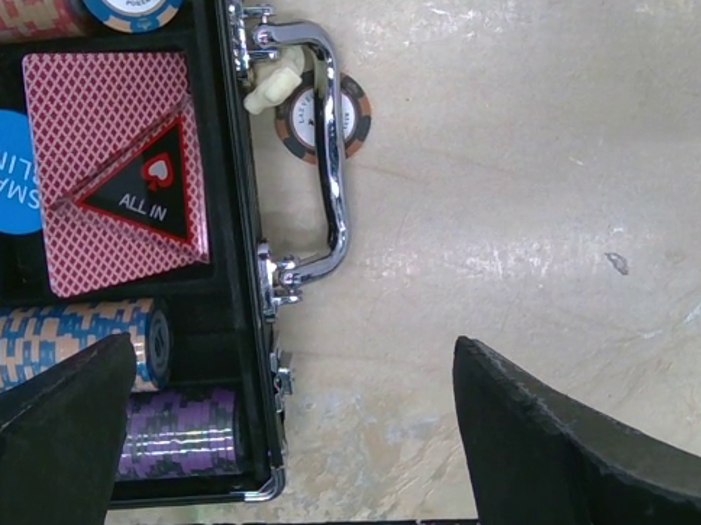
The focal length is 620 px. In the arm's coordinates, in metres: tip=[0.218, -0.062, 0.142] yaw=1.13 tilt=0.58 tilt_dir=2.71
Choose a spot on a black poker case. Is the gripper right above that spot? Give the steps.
Black poker case: pixel (229, 184)
Where the gripper would land: (308, 223)
Gap right in the image ≈ -0.029 m
Gap up in the image ≈ 0.024 m
Image right, in the arm's axes = (cos(yaw), sin(yaw)) = (cos(1.13), sin(1.13)) = (0.427, 0.904)
Image up, in the arm's axes = (-sin(yaw), cos(yaw)) = (-0.904, 0.427)
Move = gap right × image right + gap up × image up = -0.029 × (0.427, 0.904) + 0.024 × (-0.904, 0.427) = (-0.034, -0.016) m
Goal = tip + move = (0.218, -0.062) + (-0.034, -0.016) = (0.184, -0.078) m
Distance to move = √((-0.034)² + (-0.016)²) = 0.038 m
Lined up (within 0.02 m)? 0.038 ≥ 0.02, so no
